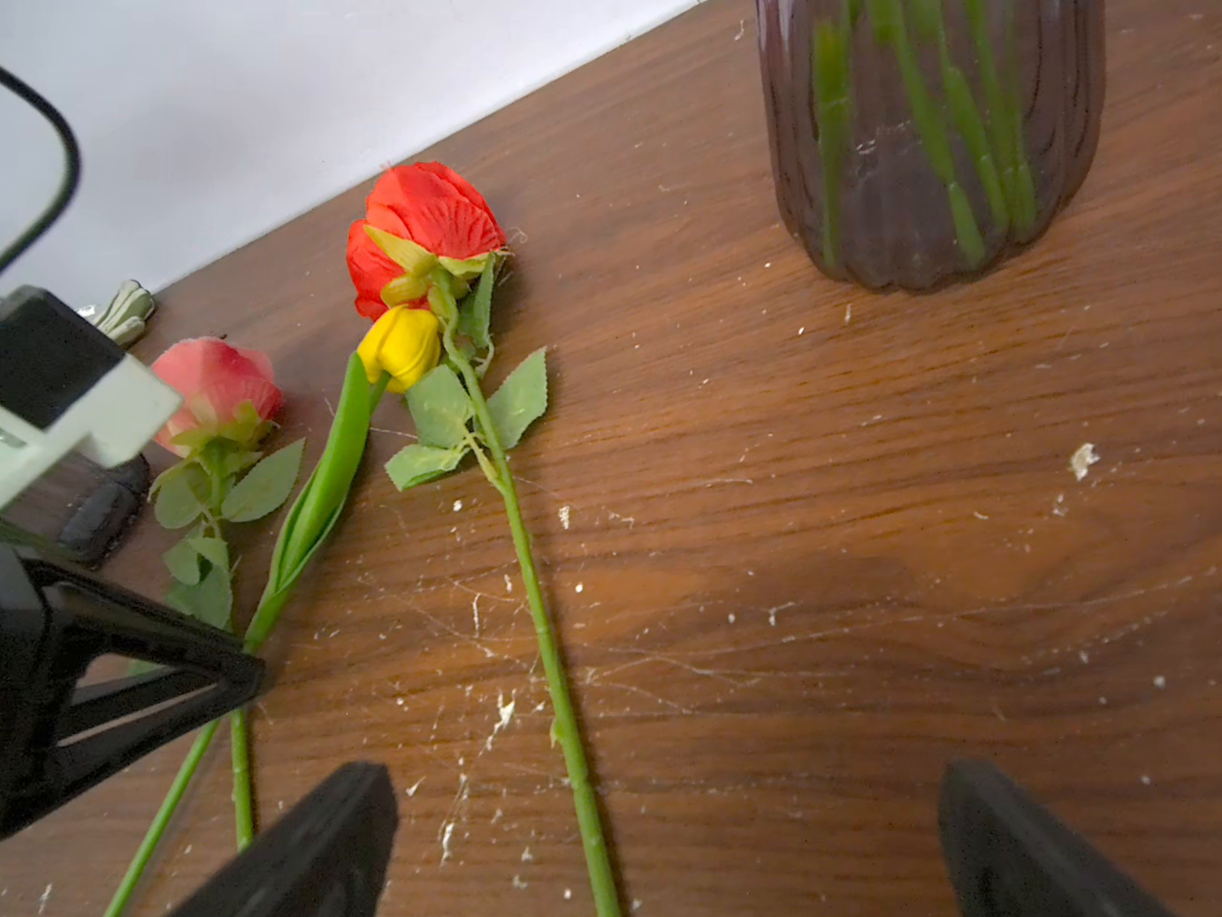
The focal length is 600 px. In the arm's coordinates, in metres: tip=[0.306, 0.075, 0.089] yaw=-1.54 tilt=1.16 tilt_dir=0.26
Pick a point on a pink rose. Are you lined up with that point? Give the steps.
Pink rose: at (213, 386)
Spot straight below the gripper: (768, 846)
Gap right in the picture ≈ -0.280 m
Gap up in the picture ≈ 0.212 m
Picture right, in the arm's axes = (cos(yaw), sin(yaw)) = (cos(-1.54), sin(-1.54)) = (0.031, -1.000)
Picture up, in the arm's axes = (-sin(yaw), cos(yaw)) = (1.000, 0.031)
Move = gap right × picture right + gap up × picture up = -0.280 × (0.031, -1.000) + 0.212 × (1.000, 0.031) = (0.203, 0.287) m
Goal = tip + move = (0.306, 0.075) + (0.203, 0.287) = (0.509, 0.362) m
Length of the move = √(0.203² + 0.287²) = 0.352 m
Lined up (within 0.02 m)? 0.352 ≥ 0.02, so no
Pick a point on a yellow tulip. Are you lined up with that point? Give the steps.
Yellow tulip: at (399, 347)
Spot straight below the gripper: (768, 846)
Gap right in the picture ≈ -0.157 m
Gap up in the picture ≈ 0.205 m
Picture right, in the arm's axes = (cos(yaw), sin(yaw)) = (cos(-1.54), sin(-1.54)) = (0.031, -1.000)
Picture up, in the arm's axes = (-sin(yaw), cos(yaw)) = (1.000, 0.031)
Move = gap right × picture right + gap up × picture up = -0.157 × (0.031, -1.000) + 0.205 × (1.000, 0.031) = (0.200, 0.163) m
Goal = tip + move = (0.306, 0.075) + (0.200, 0.163) = (0.506, 0.238) m
Length of the move = √(0.200² + 0.163²) = 0.258 m
Lined up (within 0.02 m)? 0.258 ≥ 0.02, so no
